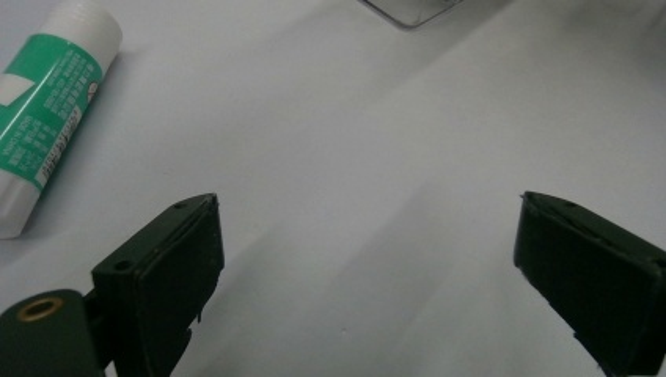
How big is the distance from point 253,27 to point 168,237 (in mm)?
147

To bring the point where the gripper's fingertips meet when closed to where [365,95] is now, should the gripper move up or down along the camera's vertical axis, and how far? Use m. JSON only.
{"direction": "up", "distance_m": 0.052}

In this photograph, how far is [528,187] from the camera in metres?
0.14

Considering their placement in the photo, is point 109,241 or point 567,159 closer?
point 109,241

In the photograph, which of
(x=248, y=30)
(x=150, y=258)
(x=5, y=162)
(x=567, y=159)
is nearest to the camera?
(x=150, y=258)

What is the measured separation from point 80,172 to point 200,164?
0.04 m

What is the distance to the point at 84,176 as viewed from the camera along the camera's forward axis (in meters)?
0.13

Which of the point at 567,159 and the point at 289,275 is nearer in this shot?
the point at 289,275

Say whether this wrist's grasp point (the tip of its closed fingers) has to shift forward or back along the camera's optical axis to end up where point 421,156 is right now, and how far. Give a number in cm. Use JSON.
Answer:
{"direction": "forward", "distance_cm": 3.5}

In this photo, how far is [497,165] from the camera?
5.90 inches

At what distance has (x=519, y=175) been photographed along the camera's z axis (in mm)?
148

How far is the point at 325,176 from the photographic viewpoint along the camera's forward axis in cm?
13.8

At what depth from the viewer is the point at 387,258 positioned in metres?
0.12

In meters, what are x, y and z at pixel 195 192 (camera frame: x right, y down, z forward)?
(-0.052, 0.001, 0.129)

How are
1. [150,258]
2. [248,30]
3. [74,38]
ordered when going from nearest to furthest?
[150,258] < [74,38] < [248,30]

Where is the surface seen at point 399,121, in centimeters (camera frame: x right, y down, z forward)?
(3.1, -3.1, 15.7)

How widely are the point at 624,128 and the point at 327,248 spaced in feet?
0.54

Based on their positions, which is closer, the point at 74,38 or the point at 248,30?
the point at 74,38

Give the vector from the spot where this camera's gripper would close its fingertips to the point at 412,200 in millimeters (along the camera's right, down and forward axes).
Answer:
(22, -3, 23)

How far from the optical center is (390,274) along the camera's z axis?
12.0 cm

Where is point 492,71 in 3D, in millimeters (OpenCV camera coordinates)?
(85, -63, 182)

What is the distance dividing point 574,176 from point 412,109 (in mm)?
78

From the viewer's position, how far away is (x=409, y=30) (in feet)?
0.63

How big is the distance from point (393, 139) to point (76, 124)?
12.7 cm

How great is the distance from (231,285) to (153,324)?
53 millimetres

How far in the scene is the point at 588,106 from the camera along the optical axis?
176 mm

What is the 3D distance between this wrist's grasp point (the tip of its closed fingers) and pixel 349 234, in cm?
1.6
